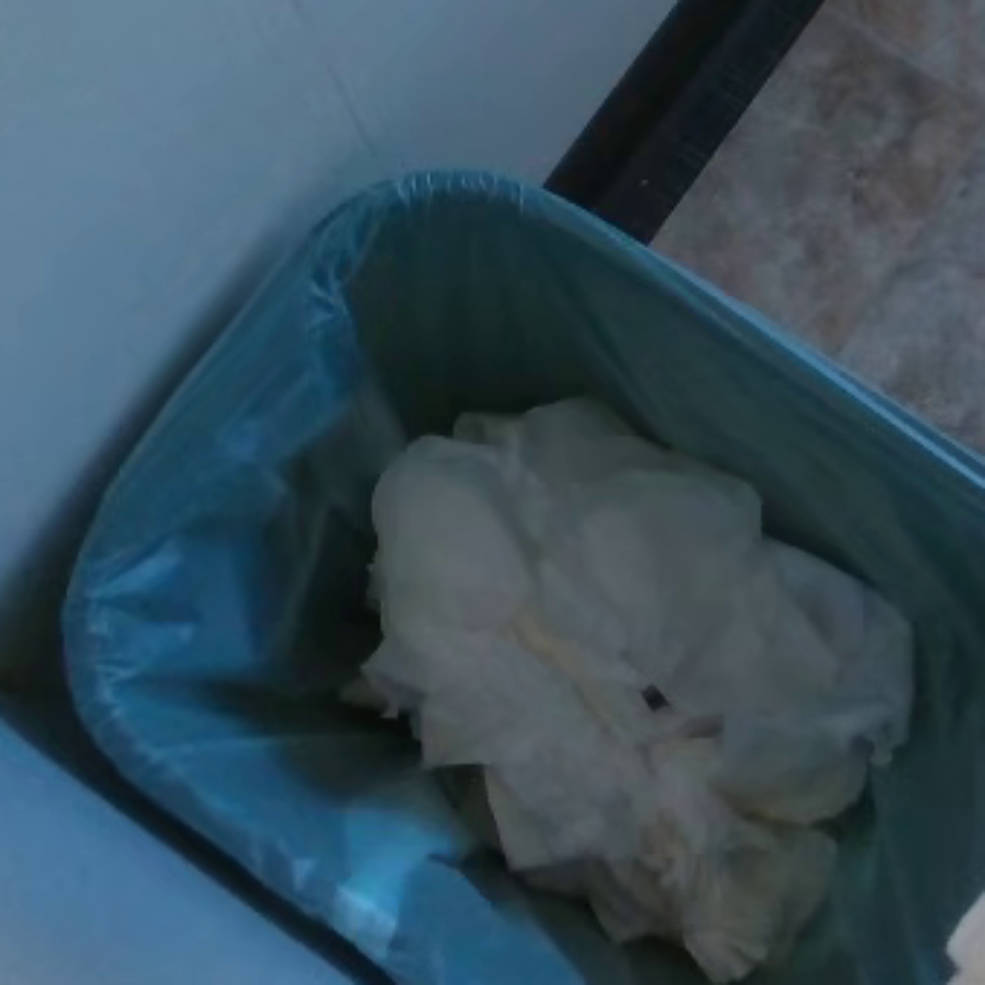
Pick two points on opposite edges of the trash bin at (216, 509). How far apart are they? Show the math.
Real size ≈ 26.6 cm
Edges: (387, 973), (819, 356)
Apparent size = √((819 - 387)² + (973 - 356)²) = 753 px
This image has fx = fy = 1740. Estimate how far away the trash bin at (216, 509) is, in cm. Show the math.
Distance from the camera = focal length · real size / apparent size = 1740 · 26.6 / 753 = 61.5 cm
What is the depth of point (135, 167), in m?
0.549
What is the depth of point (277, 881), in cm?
60.9
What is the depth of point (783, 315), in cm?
104.3
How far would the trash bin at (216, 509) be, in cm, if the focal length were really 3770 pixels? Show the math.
Distance from the camera = focal length · real size / apparent size = 3770 · 26.6 / 753 = 133.2 cm
